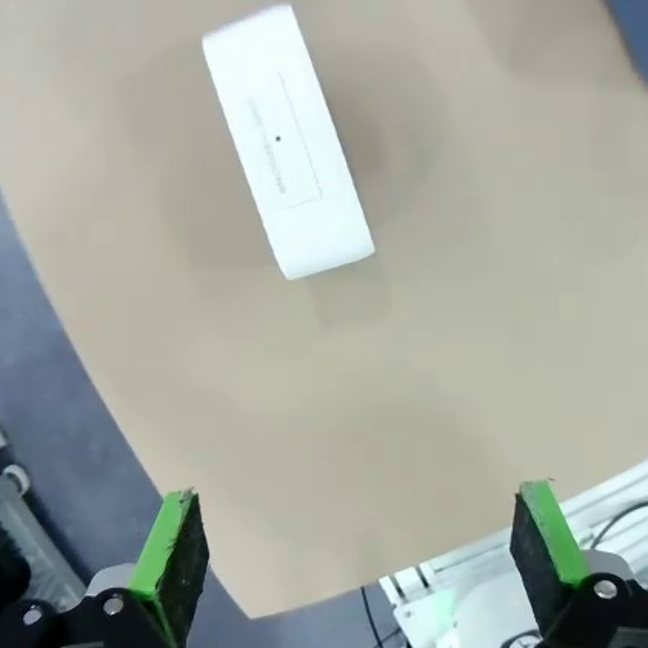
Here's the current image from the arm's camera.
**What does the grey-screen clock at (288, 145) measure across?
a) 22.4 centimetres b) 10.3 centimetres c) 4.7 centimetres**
c

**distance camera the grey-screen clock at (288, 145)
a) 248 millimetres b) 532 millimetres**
a

